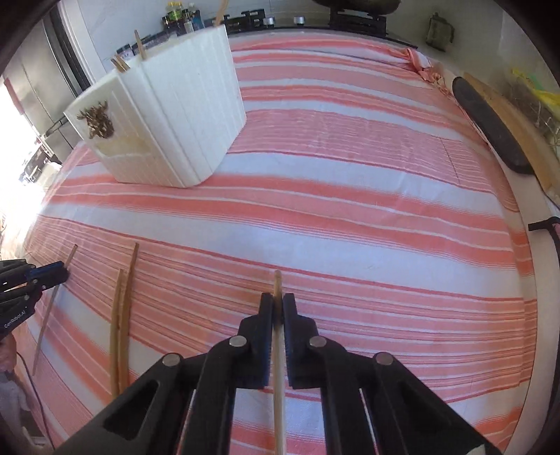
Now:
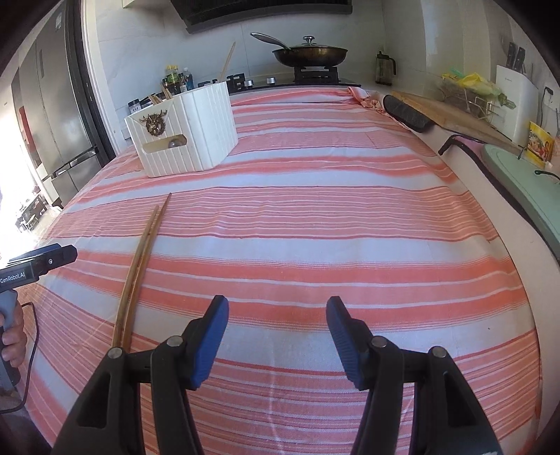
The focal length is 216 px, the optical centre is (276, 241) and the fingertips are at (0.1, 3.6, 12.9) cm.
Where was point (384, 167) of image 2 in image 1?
[470, 239]
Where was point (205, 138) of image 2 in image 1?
[179, 140]
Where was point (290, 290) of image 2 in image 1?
out of view
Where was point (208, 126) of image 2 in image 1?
[182, 120]
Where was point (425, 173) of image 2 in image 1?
[514, 267]
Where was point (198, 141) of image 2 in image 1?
[168, 147]
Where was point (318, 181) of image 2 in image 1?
[377, 268]
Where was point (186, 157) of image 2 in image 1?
[155, 168]
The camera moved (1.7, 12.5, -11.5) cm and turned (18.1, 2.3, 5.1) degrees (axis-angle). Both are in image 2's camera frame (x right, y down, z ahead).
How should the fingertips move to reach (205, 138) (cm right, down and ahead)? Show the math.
Same point in image 1: (179, 140)
Lens distortion: too large to triangulate
Depth by eye ≈ 26.8 cm
Right of the camera ≈ -10.0 cm
Down from the camera ≈ -14.7 cm
From the fingertips = (right, down, depth) - fingertips = (-10.0, -14.7, 26.8) - (0.1, 3.6, 12.9) = (-10.1, -18.3, 13.9) cm
Between the fingers? no
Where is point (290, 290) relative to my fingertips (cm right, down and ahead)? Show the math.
Same point in image 1: out of view, so can't triangulate
Depth by eye ≈ 14.9 cm
Right of the camera = (x - centre x) × depth / focal length = (290 - 276) × 14.9 / 216 = 1.0 cm
Down from the camera = (y - centre y) × depth / focal length = (290 - 241) × 14.9 / 216 = 3.4 cm
From the fingertips = (right, down, depth) - fingertips = (1.0, 3.4, 14.9) - (0.1, 3.6, 12.9) = (0.9, -0.2, 2.0) cm
Between the fingers? no
